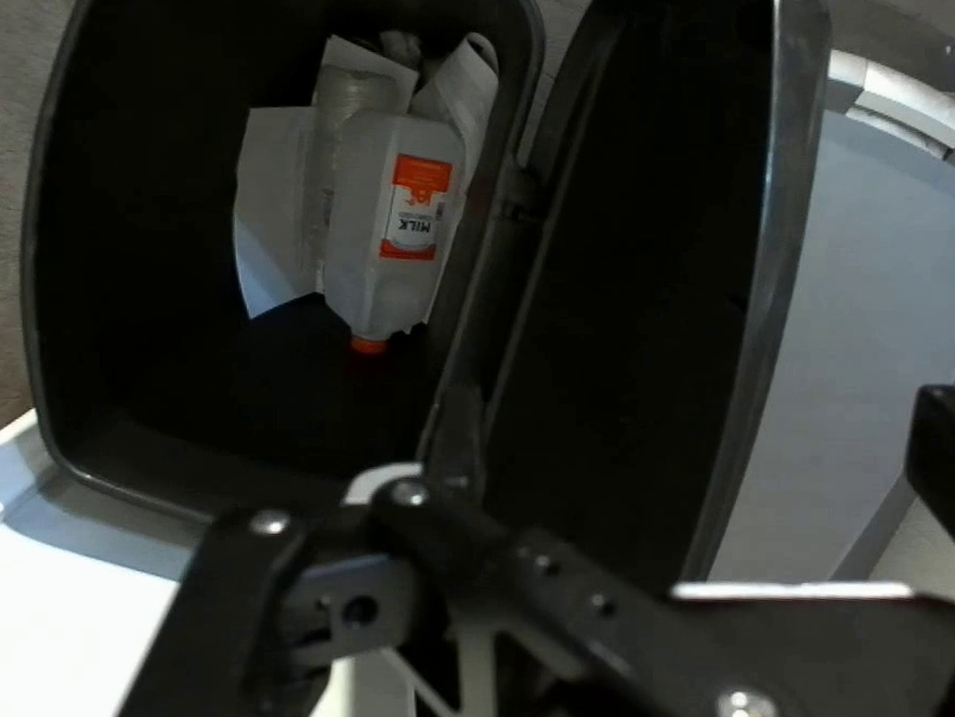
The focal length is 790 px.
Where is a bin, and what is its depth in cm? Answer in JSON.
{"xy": [596, 344], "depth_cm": 40.1}
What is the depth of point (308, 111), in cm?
84.0
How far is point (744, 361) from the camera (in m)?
0.222
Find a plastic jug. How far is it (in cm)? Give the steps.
Position in the image: (403, 150)
Edge pixels: (372, 352), (406, 115)
Size in the image = √((406 - 372)² + (352 - 115)²) = 239 px
True size ≈ 24.8 cm
Depth = focal length · true size / size in the image = 790 · 24.8 / 239 = 82.0 cm
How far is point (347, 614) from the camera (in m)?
0.113
